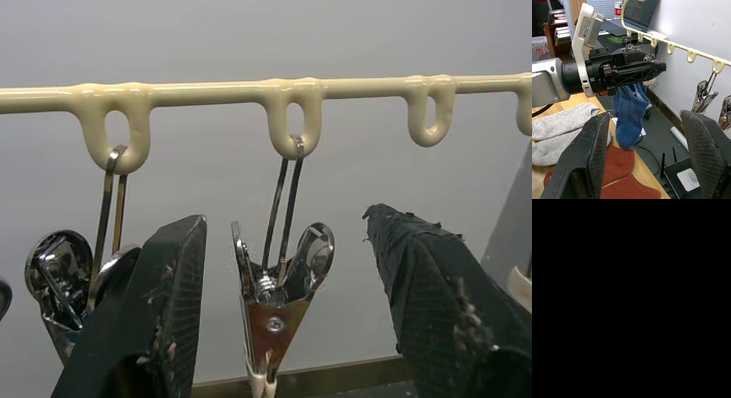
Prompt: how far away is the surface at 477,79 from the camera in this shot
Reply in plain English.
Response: 13.3 centimetres.

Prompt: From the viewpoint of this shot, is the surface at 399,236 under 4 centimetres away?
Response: no

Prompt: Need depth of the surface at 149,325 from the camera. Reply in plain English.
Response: Looks like 6.2 centimetres.

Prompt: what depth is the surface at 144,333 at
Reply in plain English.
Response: Somewhere near 6.1 centimetres.

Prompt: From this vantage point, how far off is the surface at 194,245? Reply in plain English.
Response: Its depth is about 9.0 centimetres.

